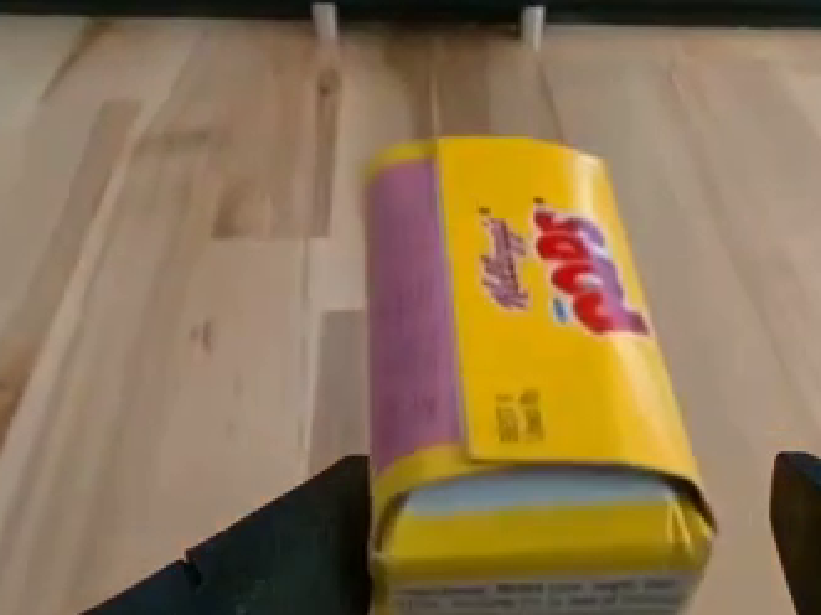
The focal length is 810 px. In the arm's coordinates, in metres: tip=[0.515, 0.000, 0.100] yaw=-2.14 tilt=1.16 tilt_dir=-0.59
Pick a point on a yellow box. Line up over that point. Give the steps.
Yellow box: pixel (539, 509)
Where the gripper would land: (587, 484)
Offset right in the picture ≈ -0.008 m
Offset up in the picture ≈ -0.016 m
Picture right, in the arm's axes = (cos(yaw), sin(yaw)) = (cos(-2.14), sin(-2.14)) = (-0.539, -0.842)
Picture up, in the arm's axes = (-sin(yaw), cos(yaw)) = (0.842, -0.539)
Move = offset right × picture right + offset up × picture up = -0.008 × (-0.539, -0.842) + (-0.016) × (0.842, -0.539) = (-0.009, 0.015) m
New position = tip + move = (0.515, 0.000) + (-0.009, 0.015) = (0.506, 0.015) m
Length of the move = √((-0.009)² + 0.015²) = 0.017 m
Lined up before moving (within 0.02 m)? 0.017 < 0.02, so yes
